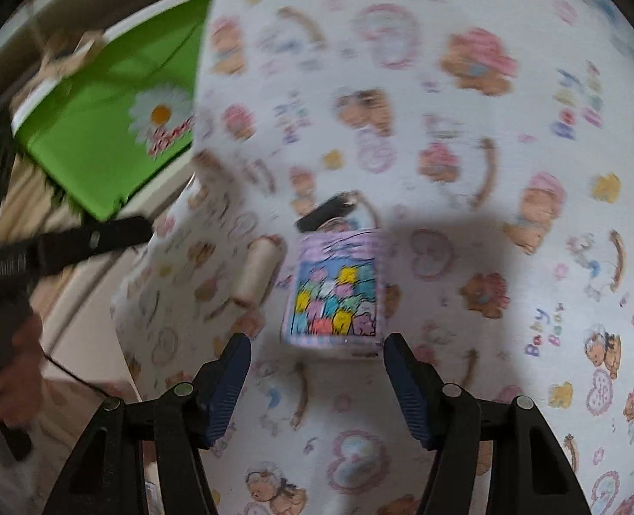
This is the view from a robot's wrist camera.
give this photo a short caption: gripper above a small colorful item
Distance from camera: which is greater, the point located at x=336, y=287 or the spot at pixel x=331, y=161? The spot at pixel x=331, y=161, I'd say.
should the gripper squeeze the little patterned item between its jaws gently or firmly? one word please gently
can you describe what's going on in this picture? a black gripper is open over a white cloth printed with cartoon babies and hearts, with a small, colorful box-like item between its jaws. a little beige cylinder lies next to that item, and a bright green container with a daisy on it is at the upper left. part of someone's hand shows at the left edge, by another black device.
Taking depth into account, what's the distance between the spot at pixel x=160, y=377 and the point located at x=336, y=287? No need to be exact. Roughly 6 inches.
